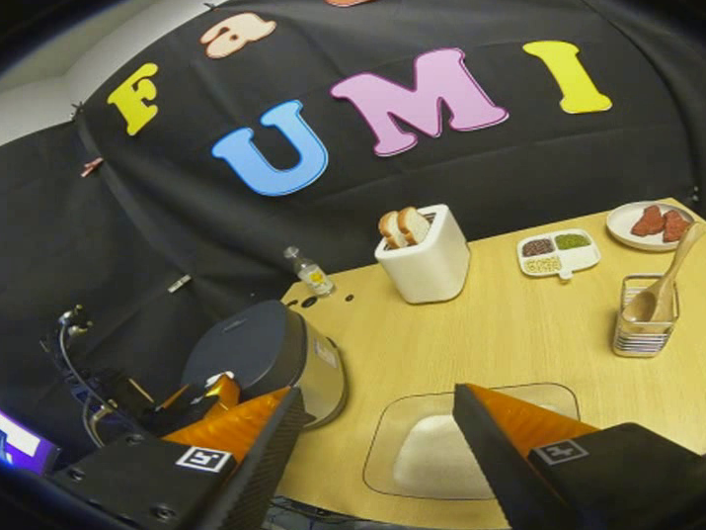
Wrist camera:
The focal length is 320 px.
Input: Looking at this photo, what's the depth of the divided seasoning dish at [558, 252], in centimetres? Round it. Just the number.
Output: 54
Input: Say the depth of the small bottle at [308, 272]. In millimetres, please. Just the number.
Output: 904
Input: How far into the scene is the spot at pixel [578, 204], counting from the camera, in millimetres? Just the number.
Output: 703
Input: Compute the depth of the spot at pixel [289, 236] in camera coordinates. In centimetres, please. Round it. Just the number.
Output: 102
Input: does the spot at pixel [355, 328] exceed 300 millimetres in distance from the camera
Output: yep
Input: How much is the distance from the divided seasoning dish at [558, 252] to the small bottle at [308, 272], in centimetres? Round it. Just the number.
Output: 66
